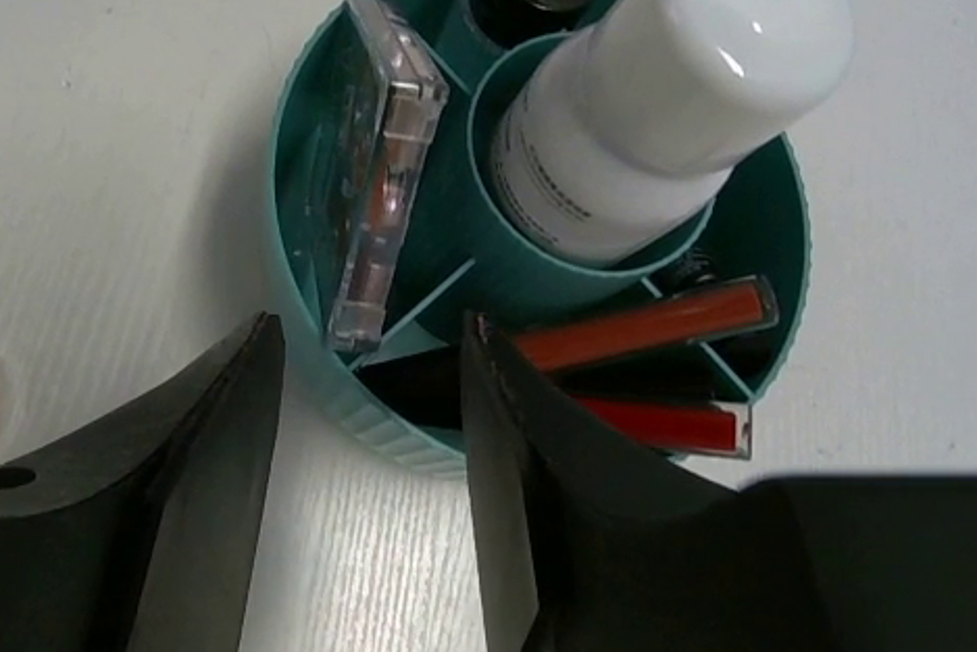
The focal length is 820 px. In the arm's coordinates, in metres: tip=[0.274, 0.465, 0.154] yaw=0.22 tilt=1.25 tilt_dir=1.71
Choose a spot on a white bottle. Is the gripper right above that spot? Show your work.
White bottle: pixel (725, 42)
Where the gripper would land: (336, 374)
Offset right in the picture ≈ 0.043 m
Offset up in the picture ≈ 0.035 m
Picture right, in the arm's axes = (cos(yaw), sin(yaw)) = (cos(0.22), sin(0.22)) = (0.976, 0.218)
Picture up, in the arm's axes = (-sin(yaw), cos(yaw)) = (-0.218, 0.976)
Move = offset right * picture right + offset up * picture up = 0.043 * (0.976, 0.218) + 0.035 * (-0.218, 0.976) = (0.034, 0.044) m
Goal = tip + move = (0.274, 0.465) + (0.034, 0.044) = (0.308, 0.509) m
Distance to move = sqrt(0.034^2 + 0.044^2) = 0.056 m
Lined up (within 0.02 m)? 0.056 >= 0.02, so no
